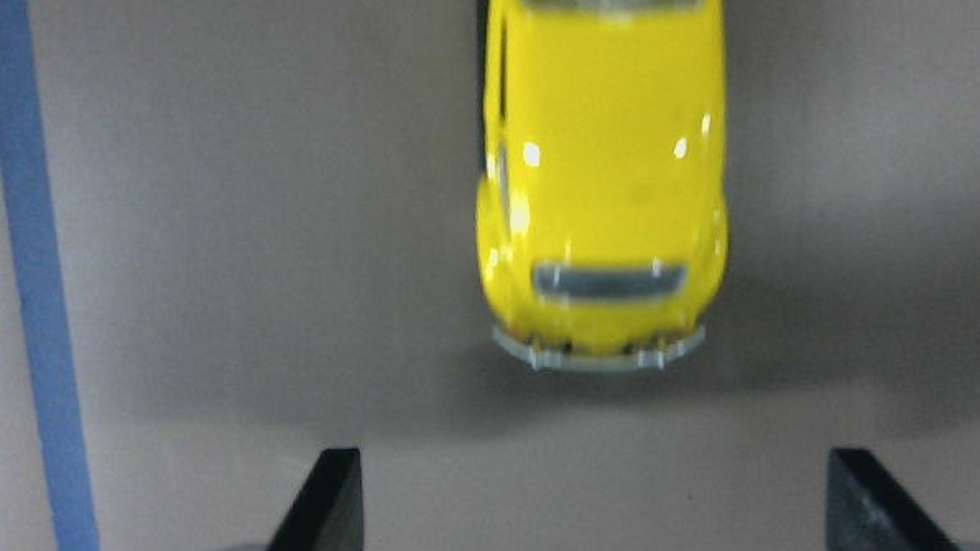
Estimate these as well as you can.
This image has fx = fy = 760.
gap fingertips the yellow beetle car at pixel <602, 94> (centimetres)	8.2
